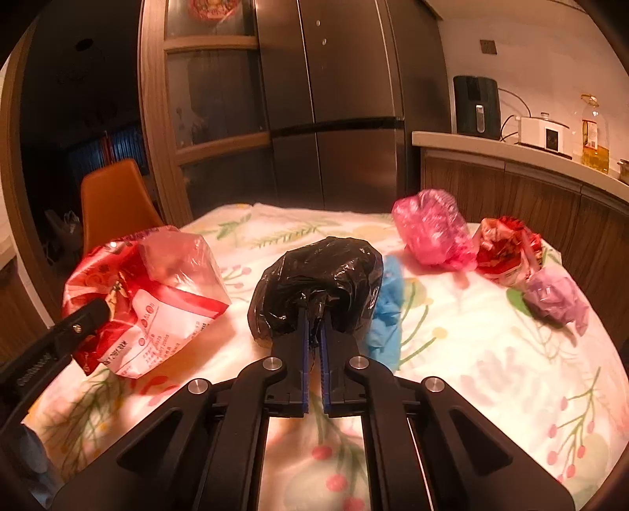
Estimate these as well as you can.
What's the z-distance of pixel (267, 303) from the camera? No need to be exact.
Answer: Depth: 136 millimeters.
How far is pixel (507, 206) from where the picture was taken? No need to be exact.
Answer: Approximately 599 millimeters.
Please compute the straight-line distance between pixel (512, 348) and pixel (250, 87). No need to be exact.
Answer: Around 1447 millimeters.
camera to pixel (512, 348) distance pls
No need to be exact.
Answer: The camera is 141 millimeters from pixel (512, 348).
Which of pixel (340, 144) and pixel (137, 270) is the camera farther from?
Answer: Looks like pixel (340, 144).
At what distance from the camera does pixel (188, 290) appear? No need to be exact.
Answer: Somewhere near 163 millimeters.
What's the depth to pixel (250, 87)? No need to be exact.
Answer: Roughly 1056 millimeters from the viewpoint.
